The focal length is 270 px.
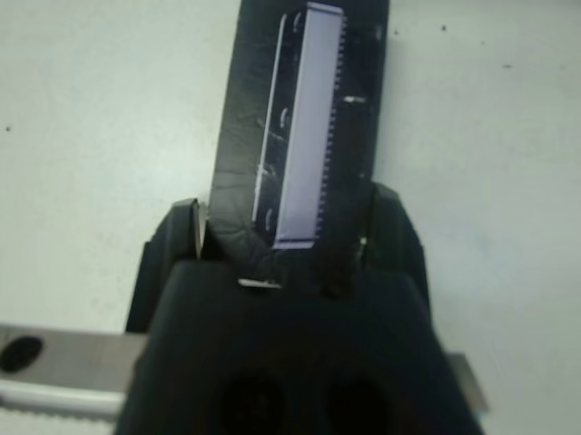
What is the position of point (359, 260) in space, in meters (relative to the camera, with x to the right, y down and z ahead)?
(0.029, 0.014, 0.092)

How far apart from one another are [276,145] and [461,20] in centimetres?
10.4

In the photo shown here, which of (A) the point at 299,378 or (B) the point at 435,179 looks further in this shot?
(B) the point at 435,179

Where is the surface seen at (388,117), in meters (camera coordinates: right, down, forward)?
(0.049, -0.044, 0.115)

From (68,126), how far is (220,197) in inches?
3.58

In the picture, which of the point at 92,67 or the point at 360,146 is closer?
the point at 360,146

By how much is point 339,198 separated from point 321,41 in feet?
0.192

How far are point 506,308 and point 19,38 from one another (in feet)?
0.852

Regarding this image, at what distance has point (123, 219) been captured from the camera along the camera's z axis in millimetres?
121

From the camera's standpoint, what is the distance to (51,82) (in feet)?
0.421

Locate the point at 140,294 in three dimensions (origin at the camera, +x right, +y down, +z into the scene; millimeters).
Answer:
(-37, 21, 73)

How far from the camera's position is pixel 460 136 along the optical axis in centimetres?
11.2

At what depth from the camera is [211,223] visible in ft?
0.315

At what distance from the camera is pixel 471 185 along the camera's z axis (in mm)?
111

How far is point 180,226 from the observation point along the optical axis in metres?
0.089

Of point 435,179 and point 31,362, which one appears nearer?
point 31,362

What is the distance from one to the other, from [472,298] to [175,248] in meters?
0.116

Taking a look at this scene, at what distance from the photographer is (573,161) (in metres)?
0.108

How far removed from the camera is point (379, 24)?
0.099 metres

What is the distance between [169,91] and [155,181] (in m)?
0.043

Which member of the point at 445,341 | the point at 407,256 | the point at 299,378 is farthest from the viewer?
the point at 445,341

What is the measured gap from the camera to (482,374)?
0.343 ft

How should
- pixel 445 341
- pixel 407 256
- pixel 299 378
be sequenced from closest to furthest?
pixel 299 378
pixel 407 256
pixel 445 341
